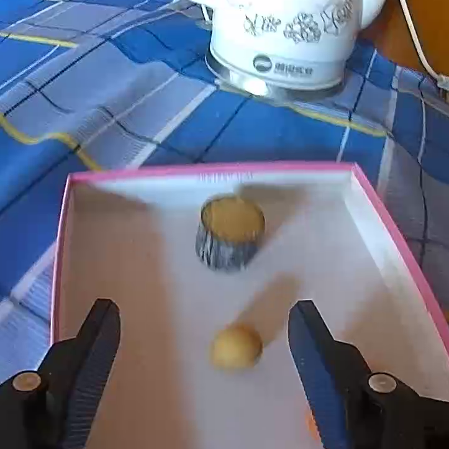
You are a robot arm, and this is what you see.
So how far away from us is the white flowered kettle in this picture? A rough figure will do. Reply in plain English.
=> Measured from the camera, the white flowered kettle is 29 cm away.
So how far away from us is the pink-rimmed tray in this picture? A rough figure will do. Reply in plain English.
=> Measured from the camera, the pink-rimmed tray is 15 cm away.
So how far away from us is the small tan round fruit in this picture? A rough figure will do. Reply in plain English.
=> Measured from the camera, the small tan round fruit is 16 cm away.
Let me check the distance from the white flowered kettle @ [287, 3] to the pink-rimmed tray @ [289, 436]. A rough figure will do. Reply in plain English.
=> The pink-rimmed tray lies at a distance from the white flowered kettle of about 32 cm.
Does the width of the small tan round fruit exceed 5 cm?
=> no
